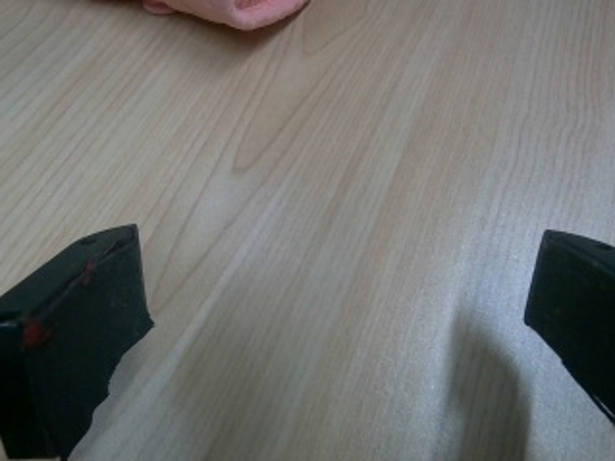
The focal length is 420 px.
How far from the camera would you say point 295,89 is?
5.92 inches

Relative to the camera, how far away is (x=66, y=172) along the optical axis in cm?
13.6

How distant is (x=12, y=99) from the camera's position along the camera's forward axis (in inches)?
6.08

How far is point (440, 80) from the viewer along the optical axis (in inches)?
5.91

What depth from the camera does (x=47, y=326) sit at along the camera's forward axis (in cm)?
6.1

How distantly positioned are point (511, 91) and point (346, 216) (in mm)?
78

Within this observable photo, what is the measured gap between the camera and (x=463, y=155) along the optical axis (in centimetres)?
13.4

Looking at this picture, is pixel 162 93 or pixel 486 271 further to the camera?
pixel 162 93

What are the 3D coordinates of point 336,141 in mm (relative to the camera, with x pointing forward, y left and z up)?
(138, -9, 29)

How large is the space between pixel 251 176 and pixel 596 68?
0.128m

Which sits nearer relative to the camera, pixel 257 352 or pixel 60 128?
pixel 257 352

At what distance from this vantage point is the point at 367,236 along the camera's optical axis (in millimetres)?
121

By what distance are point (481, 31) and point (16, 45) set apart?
0.189 m

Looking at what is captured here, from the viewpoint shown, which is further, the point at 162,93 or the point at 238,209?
the point at 162,93

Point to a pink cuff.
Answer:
(236, 6)

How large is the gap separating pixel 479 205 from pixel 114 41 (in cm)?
15.4

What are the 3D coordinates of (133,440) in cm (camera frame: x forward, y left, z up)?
(9.7, 4.1, -5.0)

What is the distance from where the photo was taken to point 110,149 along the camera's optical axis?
5.52 inches
